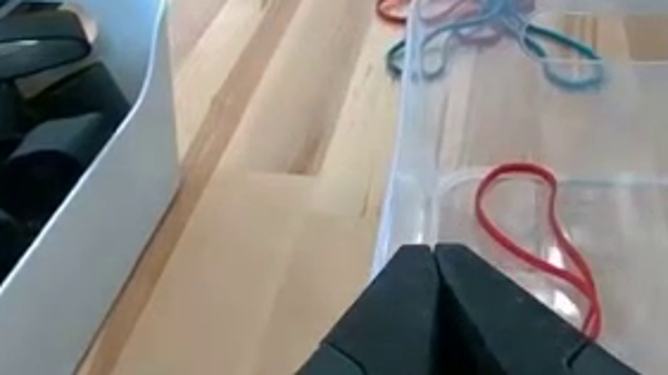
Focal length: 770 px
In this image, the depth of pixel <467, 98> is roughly 352 mm.
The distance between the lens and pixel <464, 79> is 365 mm.
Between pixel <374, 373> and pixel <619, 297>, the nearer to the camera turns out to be pixel <374, 373>.
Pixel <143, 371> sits 246 mm from the camera.
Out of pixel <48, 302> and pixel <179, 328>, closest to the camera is pixel <48, 302>.
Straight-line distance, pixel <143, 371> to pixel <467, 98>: 188 mm.
